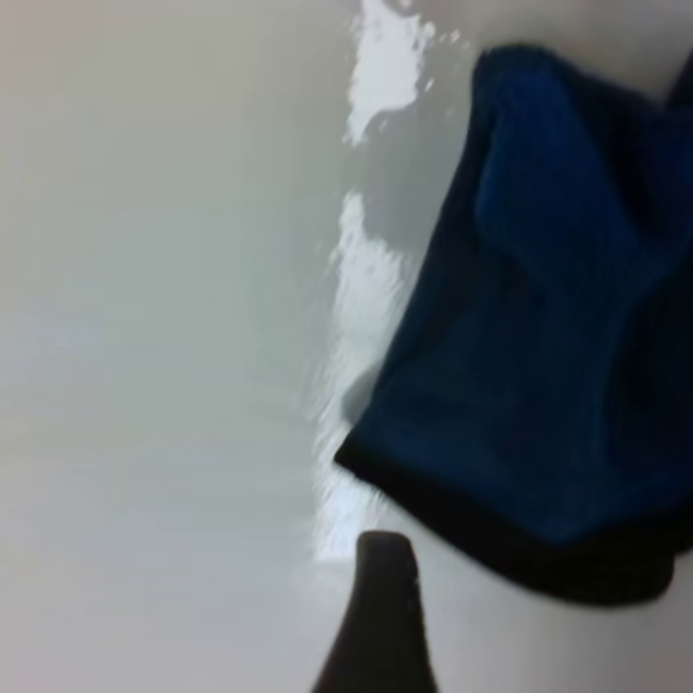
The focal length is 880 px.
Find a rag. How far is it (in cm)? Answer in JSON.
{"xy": [576, 332], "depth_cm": 19.4}
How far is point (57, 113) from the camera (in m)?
0.211
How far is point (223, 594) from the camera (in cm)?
26.5
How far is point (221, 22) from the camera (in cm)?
19.8
